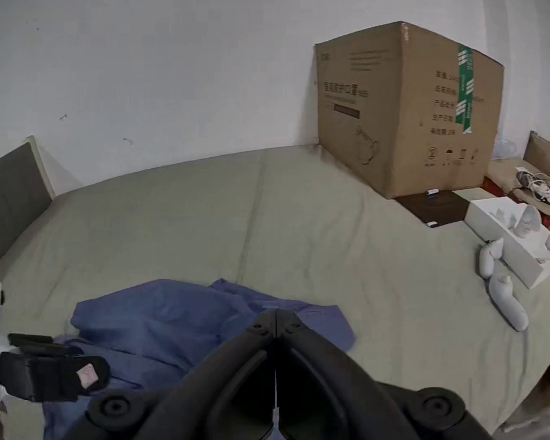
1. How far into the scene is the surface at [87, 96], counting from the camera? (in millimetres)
736mm.
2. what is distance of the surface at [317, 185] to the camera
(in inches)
Approximately 27.8in.
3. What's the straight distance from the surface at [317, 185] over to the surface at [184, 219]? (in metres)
I get 0.407m.
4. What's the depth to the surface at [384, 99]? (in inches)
It's 21.0in away.
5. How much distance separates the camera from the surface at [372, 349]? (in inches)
Roughly 11.0in.
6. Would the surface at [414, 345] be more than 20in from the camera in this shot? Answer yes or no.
No.
